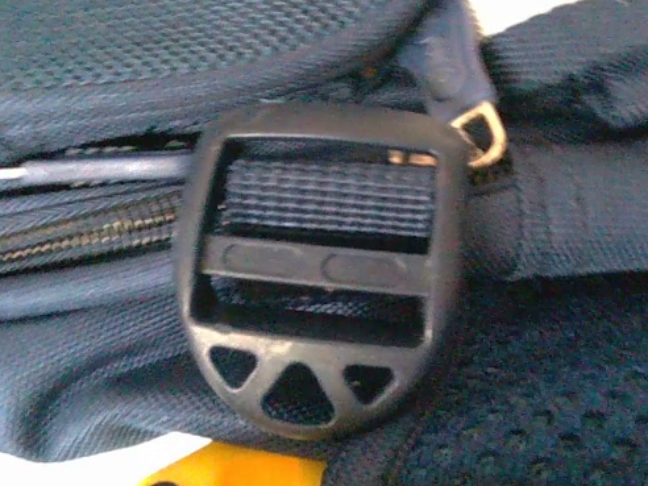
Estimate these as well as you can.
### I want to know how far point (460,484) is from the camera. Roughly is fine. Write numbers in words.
Six centimetres

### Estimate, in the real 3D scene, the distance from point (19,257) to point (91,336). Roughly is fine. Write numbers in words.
Two centimetres

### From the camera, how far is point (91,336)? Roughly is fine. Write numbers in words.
Nine centimetres

